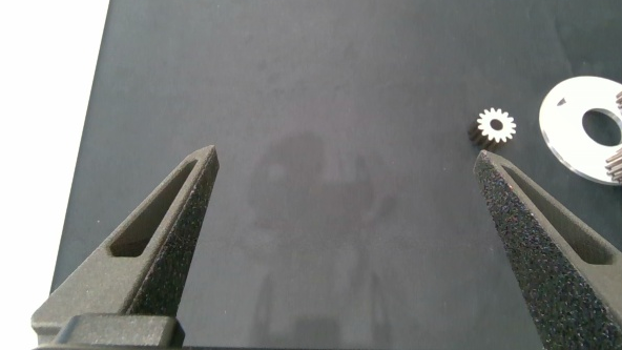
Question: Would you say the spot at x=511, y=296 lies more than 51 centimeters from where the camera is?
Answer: no

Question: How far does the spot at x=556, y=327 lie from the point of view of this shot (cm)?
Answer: I'd estimate 8 centimeters.

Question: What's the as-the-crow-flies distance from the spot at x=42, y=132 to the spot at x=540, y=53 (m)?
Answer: About 0.63 meters, straight-line.

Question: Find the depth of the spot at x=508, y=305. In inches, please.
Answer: The depth is 13 inches.

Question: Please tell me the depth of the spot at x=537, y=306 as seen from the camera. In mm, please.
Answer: Roughly 88 millimeters from the viewpoint.

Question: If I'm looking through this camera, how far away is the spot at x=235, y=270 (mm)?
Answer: Estimated at 345 millimeters.

